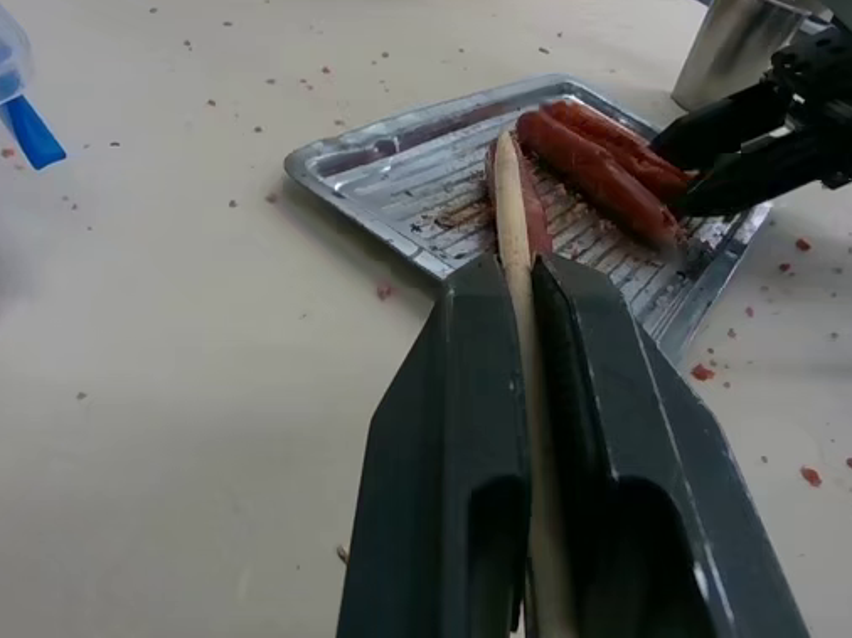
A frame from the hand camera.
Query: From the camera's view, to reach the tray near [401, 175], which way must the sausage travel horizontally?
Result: left
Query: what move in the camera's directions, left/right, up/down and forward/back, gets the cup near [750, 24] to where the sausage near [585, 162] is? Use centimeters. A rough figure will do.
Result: left: 13; down: 11; back: 14
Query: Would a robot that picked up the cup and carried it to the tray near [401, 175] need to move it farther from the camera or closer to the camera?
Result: closer
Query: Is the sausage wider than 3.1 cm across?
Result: no
